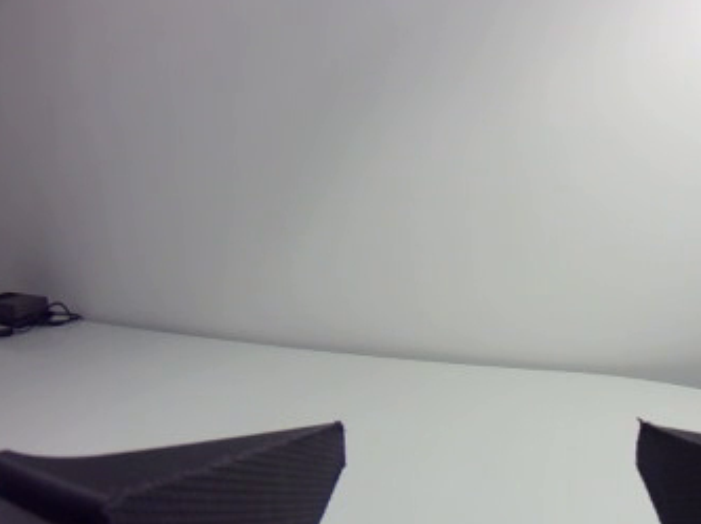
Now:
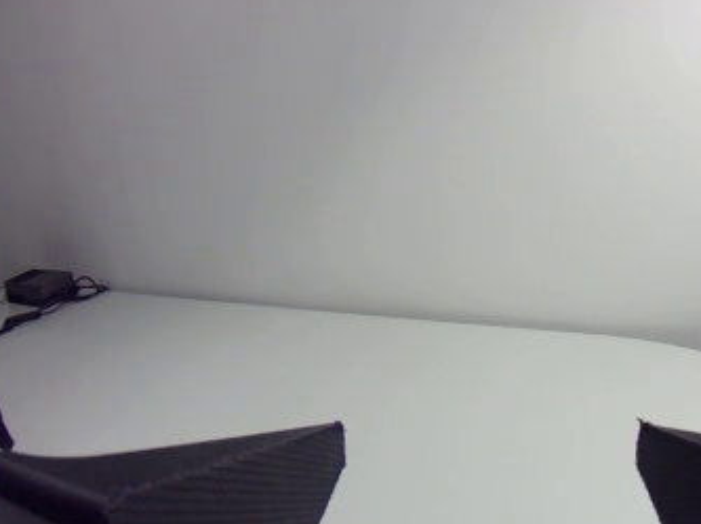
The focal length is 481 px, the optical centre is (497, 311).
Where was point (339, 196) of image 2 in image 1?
[317, 231]
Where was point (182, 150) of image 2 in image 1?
[166, 180]
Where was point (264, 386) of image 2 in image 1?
[232, 405]
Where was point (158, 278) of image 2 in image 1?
[133, 310]
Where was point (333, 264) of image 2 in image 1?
[307, 299]
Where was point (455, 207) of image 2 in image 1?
[430, 243]
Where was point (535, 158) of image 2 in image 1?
[508, 195]
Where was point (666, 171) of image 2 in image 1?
[634, 206]
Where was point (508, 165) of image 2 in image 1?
[481, 202]
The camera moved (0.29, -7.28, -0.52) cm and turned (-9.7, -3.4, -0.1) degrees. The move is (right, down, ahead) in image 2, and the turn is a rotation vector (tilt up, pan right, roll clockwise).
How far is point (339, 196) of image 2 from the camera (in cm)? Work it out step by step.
In image 1: (317, 231)
Lens distortion: too large to triangulate
Depth by eye ~ 75.9 cm
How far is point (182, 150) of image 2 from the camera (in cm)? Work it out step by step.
In image 1: (166, 180)
Lens distortion: too large to triangulate
Depth by eye ~ 73.9 cm
